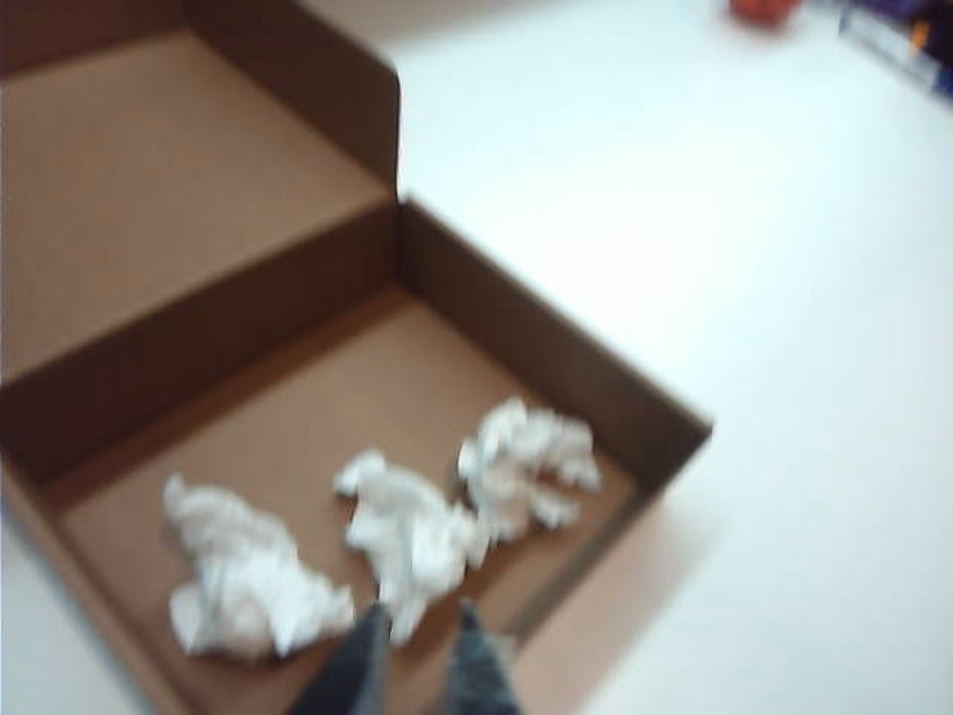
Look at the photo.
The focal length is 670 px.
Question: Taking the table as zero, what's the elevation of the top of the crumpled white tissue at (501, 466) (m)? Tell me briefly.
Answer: Its top is 0.052 metres up.

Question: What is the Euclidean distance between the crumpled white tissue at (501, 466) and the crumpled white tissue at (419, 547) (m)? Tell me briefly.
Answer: Looks like 0.043 metres.

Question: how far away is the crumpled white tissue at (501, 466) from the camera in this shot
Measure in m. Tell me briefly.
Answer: The crumpled white tissue at (501, 466) sits about 0.262 metres away.

